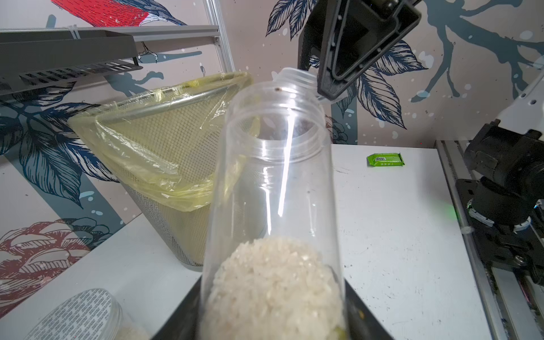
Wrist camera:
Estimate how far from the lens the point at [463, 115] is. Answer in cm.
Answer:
51.1 cm
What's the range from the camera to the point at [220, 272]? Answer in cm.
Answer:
7.2 cm
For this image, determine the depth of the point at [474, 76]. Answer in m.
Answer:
0.463 m
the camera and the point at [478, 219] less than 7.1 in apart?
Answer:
no
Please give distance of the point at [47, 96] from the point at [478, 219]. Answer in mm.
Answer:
876 mm
